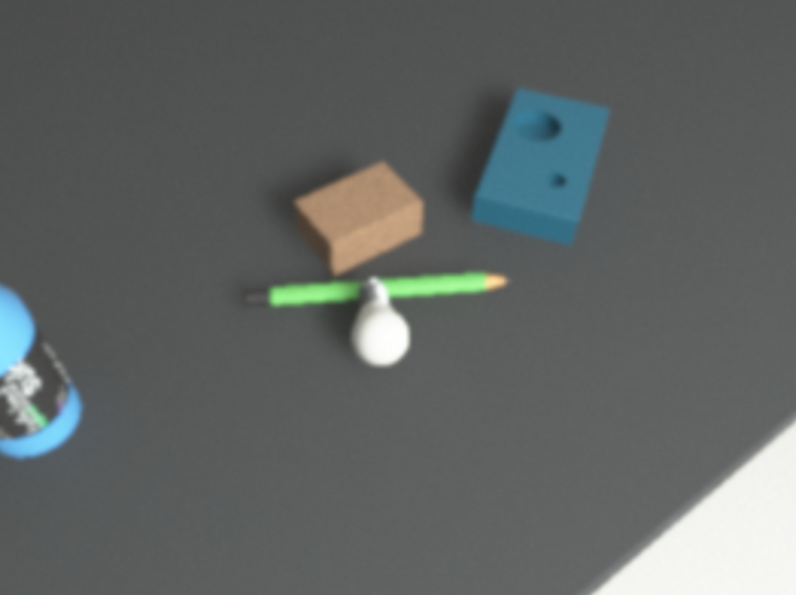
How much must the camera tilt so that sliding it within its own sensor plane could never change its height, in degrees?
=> 39
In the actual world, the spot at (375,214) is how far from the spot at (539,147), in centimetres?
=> 11.2
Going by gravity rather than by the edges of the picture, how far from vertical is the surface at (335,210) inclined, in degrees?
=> 90
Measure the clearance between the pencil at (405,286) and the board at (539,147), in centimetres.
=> 3.9
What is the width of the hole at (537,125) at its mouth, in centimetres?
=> 2.8
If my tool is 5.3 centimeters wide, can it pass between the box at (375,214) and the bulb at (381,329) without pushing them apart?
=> No.
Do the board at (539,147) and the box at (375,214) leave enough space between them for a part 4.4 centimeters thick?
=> No.
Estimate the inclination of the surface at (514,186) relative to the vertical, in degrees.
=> 89
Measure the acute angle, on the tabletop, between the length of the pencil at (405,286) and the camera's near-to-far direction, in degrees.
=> 81
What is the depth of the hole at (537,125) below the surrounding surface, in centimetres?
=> 0.9
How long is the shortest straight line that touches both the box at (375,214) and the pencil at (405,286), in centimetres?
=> 1.0
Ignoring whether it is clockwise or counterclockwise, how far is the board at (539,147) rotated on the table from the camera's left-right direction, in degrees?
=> 72
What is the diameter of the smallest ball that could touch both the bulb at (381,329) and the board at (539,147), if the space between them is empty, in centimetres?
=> 7.9
